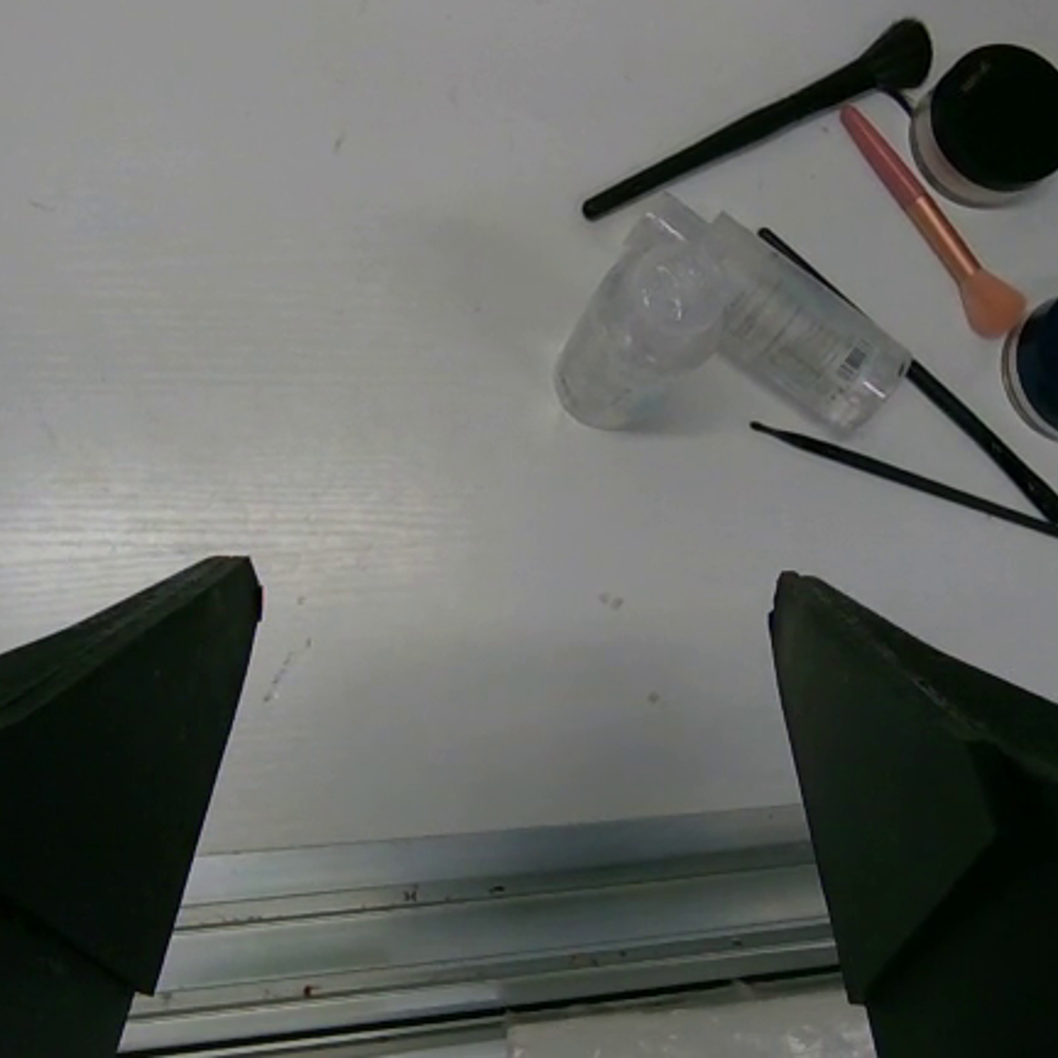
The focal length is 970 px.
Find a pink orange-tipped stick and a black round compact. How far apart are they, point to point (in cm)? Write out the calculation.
Pink orange-tipped stick: pixel (990, 300), depth ≈ 40.4 cm
Black round compact: pixel (995, 128), depth ≈ 39.4 cm
Offset across the image ≈ 6.9 cm
Depth offset = 40.4 - 39.4 = 1.0 cm
Total distance = √(offset across the image² + depth offset²) = √(6.9² + 1.0²) = 7.0 cm
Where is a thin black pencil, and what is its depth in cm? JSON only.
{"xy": [831, 451], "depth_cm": 39.1}
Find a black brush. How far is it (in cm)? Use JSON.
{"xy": [897, 64], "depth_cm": 41.5}
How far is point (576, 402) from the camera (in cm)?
36.1
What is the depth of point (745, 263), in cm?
35.8
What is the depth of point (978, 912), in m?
0.08
